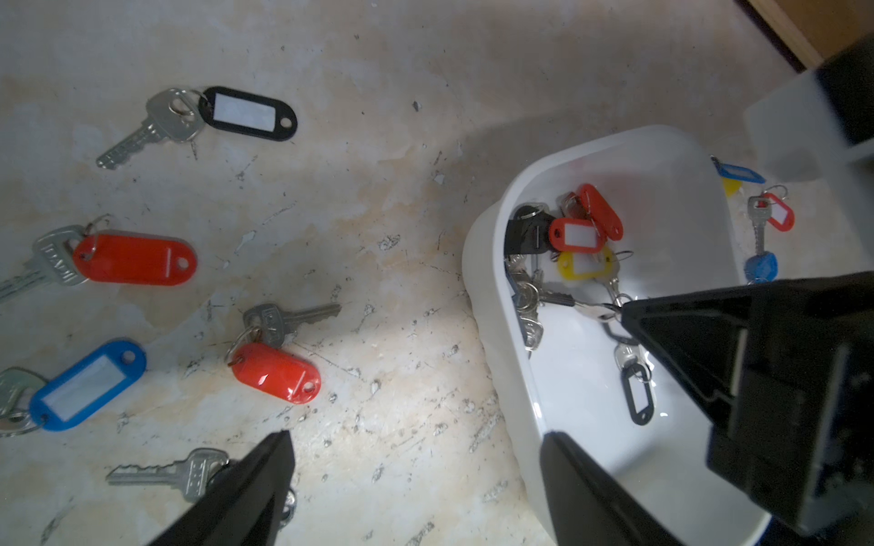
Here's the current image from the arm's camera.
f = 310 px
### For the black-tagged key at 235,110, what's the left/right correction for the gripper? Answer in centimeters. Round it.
Roughly 11 centimeters to the left for the black-tagged key at 235,110.

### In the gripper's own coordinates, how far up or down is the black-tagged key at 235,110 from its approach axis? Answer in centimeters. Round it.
The up/down move of the end effector in its own frame that lines it up with the black-tagged key at 235,110 is 9 centimeters up.

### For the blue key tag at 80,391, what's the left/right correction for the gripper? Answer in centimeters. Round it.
Roughly 17 centimeters to the left for the blue key tag at 80,391.

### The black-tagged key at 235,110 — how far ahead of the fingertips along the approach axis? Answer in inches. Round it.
About 5 inches.

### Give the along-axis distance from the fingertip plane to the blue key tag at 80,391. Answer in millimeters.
About 44 millimeters.

